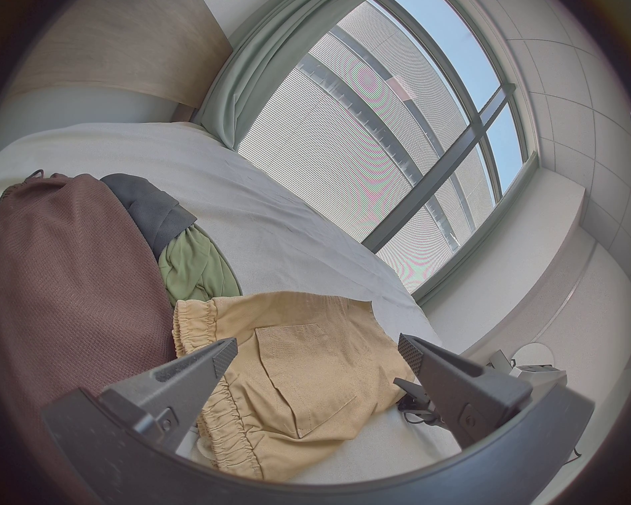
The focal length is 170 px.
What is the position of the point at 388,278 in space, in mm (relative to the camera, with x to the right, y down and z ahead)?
(486, 176, 1088)

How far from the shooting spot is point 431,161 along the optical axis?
3.930 feet

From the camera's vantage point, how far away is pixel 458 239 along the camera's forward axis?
158.9 cm

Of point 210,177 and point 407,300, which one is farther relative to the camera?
point 407,300

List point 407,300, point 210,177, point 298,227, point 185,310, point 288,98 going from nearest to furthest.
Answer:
point 185,310, point 210,177, point 298,227, point 288,98, point 407,300

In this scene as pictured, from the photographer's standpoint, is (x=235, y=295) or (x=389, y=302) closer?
(x=235, y=295)

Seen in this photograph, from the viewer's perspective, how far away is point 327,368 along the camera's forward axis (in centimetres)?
20.8

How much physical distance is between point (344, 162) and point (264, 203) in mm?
820

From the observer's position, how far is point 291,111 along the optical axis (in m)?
0.854

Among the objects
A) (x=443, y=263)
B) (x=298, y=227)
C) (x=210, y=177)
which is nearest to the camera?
(x=210, y=177)

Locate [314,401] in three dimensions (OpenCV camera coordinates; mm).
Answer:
(-1, 155, 145)

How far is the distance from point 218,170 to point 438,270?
2.182 metres

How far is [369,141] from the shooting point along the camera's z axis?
1050 mm

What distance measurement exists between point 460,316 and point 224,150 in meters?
2.470

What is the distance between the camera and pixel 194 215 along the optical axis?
268mm

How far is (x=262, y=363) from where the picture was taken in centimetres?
15.0

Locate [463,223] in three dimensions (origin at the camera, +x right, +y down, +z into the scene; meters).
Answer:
(1.587, -0.310, 1.480)

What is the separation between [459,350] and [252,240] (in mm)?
2182

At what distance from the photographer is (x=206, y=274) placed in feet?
0.580

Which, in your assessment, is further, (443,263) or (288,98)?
(443,263)

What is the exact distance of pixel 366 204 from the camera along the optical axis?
52.73 inches

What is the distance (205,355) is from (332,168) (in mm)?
1247

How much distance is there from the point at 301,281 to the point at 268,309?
186 mm
